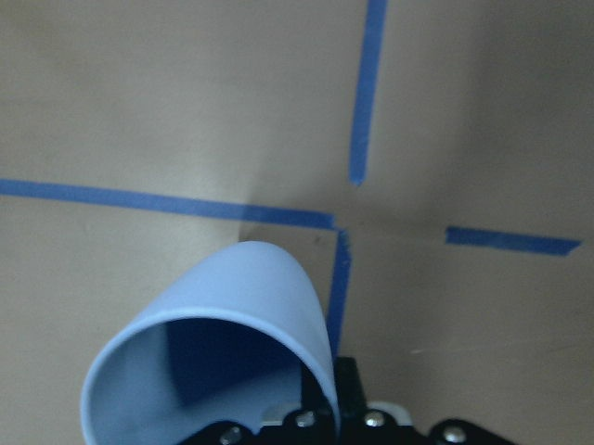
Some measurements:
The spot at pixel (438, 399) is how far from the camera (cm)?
About 26.7 cm.
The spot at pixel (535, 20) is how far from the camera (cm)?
About 21.5 cm.
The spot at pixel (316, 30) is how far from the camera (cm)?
About 22.4 cm.
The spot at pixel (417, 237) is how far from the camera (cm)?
About 24.5 cm.
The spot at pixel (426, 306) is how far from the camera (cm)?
About 25.4 cm.
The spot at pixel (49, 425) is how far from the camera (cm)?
About 29.6 cm.
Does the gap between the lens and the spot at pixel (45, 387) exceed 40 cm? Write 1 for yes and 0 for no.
0
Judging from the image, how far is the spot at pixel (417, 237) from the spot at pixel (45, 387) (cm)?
About 26.5 cm.
